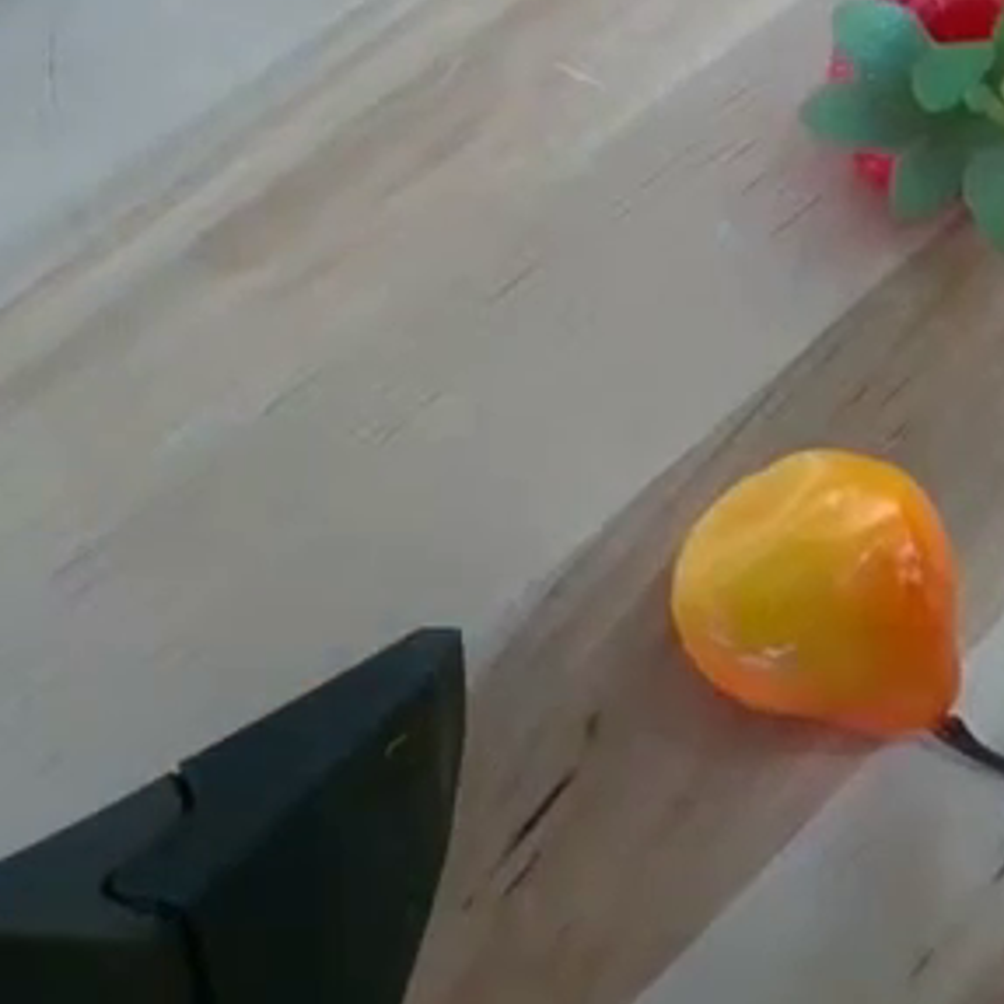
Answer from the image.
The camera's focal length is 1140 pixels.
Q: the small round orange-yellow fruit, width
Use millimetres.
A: 30 millimeters
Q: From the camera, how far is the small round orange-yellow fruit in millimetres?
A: 116 millimeters
